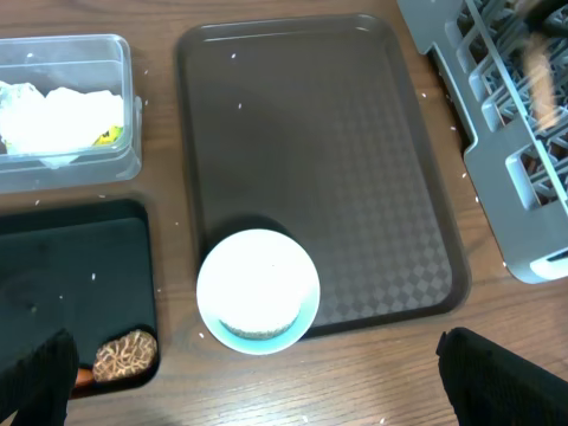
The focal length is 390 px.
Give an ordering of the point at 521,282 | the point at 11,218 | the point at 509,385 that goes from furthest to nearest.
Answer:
the point at 521,282 > the point at 11,218 > the point at 509,385

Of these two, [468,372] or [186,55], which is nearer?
[468,372]

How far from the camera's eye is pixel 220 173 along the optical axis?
45.4cm

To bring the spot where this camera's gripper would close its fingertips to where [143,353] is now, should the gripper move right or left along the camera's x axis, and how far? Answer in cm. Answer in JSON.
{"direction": "left", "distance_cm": 13.0}

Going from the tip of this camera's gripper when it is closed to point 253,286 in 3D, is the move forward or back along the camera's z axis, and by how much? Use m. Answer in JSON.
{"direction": "forward", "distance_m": 0.314}

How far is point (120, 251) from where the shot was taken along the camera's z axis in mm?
413

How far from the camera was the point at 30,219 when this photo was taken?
0.407 meters

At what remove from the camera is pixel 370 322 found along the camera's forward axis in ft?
1.393

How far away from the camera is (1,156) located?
340mm

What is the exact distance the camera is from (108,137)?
1.437ft

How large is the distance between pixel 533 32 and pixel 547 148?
0.753ft

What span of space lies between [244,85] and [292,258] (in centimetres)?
24.0

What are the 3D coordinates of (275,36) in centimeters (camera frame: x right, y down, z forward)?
(-1.3, -24.1, 52.2)

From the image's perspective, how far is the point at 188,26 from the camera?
0.513 meters

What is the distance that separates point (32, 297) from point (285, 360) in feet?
0.903

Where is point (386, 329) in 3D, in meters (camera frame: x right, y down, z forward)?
(0.111, 0.127, 0.425)

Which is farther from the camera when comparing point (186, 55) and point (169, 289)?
point (186, 55)

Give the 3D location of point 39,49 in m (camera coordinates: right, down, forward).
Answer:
(-0.252, -0.169, 0.377)

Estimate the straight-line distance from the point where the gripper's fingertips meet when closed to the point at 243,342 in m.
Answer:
0.302

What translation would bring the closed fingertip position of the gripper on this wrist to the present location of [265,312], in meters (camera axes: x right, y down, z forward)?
(-0.013, 0.071, 0.309)

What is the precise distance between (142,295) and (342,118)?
0.321 metres

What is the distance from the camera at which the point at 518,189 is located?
43.4 cm

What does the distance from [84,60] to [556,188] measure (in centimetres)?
50.5

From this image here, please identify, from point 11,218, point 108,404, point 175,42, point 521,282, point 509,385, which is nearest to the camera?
point 509,385

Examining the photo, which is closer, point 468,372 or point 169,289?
point 468,372

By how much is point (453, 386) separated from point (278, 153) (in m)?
0.397

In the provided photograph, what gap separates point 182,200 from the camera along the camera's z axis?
0.439 m
